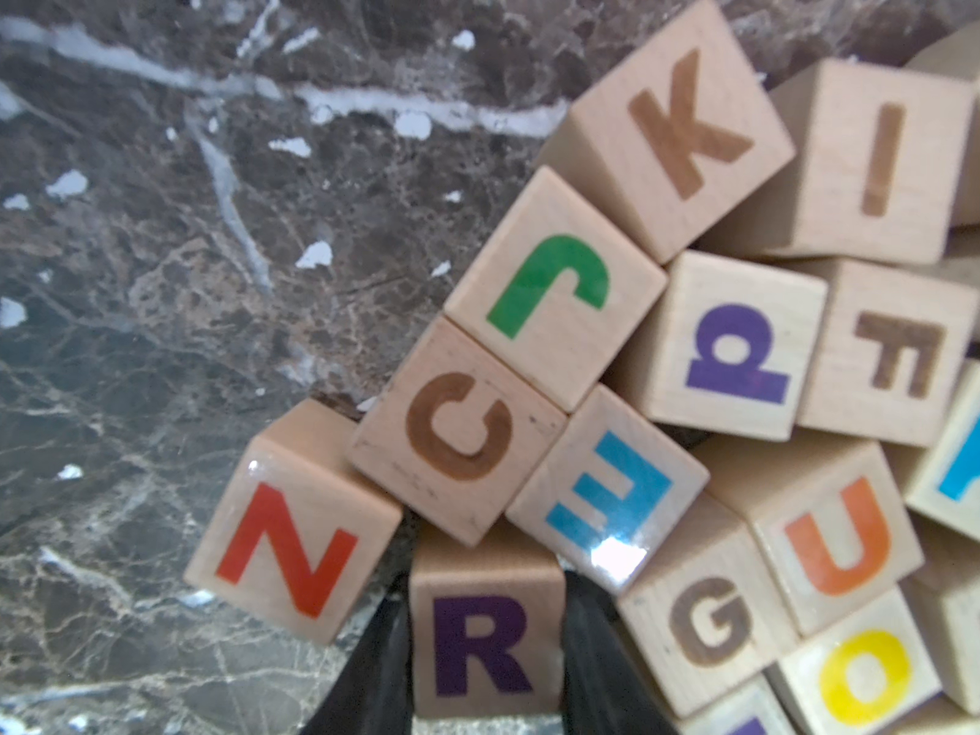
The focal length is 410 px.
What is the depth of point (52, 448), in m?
0.098
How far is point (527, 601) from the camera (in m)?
0.078
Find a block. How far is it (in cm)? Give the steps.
Location: (299, 503)
Edges: (229, 481), (380, 556)
Size in pixels = sqrt((380 - 229)^2 + (556 - 481)^2) = 169 px
Physical size: about 2.9 cm
Depth = focal length * physical size / size in pixels = 410 * 2.9 / 169 = 7.0 cm
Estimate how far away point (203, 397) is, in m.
0.098
